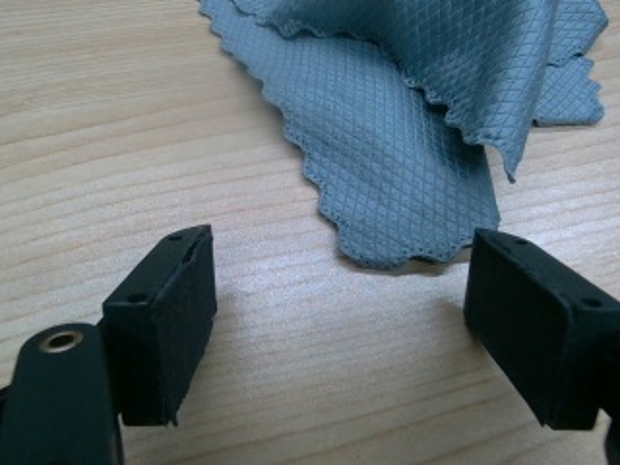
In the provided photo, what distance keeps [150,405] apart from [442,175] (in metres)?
0.095

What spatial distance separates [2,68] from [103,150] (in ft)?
0.197

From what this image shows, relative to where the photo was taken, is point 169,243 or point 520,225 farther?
point 520,225

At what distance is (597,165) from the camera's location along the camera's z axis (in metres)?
0.132

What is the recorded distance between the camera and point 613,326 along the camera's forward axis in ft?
0.201

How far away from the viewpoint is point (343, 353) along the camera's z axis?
101mm

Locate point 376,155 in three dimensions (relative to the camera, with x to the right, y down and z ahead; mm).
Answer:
(19, -22, 123)

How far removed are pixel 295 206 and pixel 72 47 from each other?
111 millimetres

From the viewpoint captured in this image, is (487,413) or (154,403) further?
(487,413)

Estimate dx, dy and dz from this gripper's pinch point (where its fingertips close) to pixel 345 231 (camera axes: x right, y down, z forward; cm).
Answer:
(0.3, -0.8, 0.2)

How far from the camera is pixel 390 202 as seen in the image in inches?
4.75

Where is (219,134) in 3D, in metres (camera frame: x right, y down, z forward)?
(-0.029, -0.032, 0.135)

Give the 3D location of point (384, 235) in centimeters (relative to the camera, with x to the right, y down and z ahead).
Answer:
(2.0, 0.1, 11.4)

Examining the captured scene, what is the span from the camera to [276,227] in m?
0.118

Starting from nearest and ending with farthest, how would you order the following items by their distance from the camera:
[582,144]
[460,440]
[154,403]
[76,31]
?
1. [154,403]
2. [460,440]
3. [582,144]
4. [76,31]

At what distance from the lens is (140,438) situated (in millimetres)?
90

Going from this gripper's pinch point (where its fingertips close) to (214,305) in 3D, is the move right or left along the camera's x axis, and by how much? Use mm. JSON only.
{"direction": "left", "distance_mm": 30}

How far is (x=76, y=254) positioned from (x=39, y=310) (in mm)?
17

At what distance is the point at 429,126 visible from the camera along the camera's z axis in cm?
13.0

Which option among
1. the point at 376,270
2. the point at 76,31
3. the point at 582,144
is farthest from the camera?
the point at 76,31

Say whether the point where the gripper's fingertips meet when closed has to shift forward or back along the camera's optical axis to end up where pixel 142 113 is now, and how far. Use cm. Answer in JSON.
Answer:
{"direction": "forward", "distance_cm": 2.6}

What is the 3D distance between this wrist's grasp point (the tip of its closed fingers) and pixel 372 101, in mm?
52

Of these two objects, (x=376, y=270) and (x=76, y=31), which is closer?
(x=376, y=270)

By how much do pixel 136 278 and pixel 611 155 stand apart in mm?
144

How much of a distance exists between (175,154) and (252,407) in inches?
3.12

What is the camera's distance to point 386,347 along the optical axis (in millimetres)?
102

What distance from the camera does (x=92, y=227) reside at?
117 millimetres
